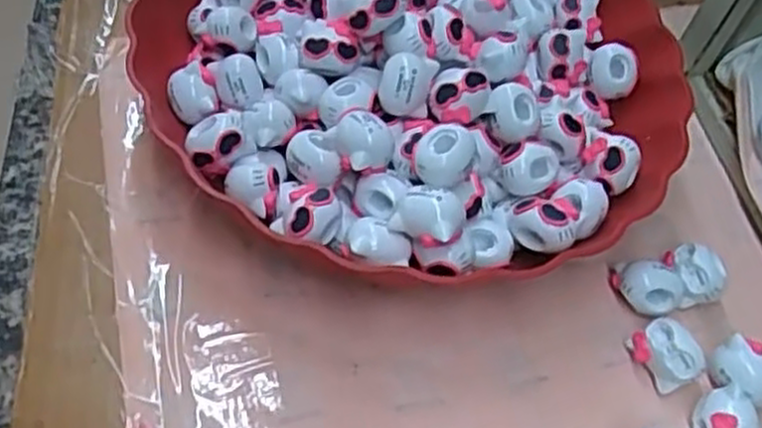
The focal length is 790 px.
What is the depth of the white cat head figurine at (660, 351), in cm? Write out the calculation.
Edges: (647, 324), (693, 382)
True size ≈ 2.9 cm
Size in the image = √((693 - 647)² + (382 - 324)²) = 74 px
Distance = focal length × true size / size in the image = 790 × 2.9 / 74 = 31.0 cm
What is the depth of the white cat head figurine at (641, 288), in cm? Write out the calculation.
Edges: (610, 284), (683, 285)
True size ≈ 3.1 cm
Size in the image = √((683 - 610)² + (285 - 284)²) = 73 px
Distance = focal length × true size / size in the image = 790 × 3.1 / 73 = 33.5 cm
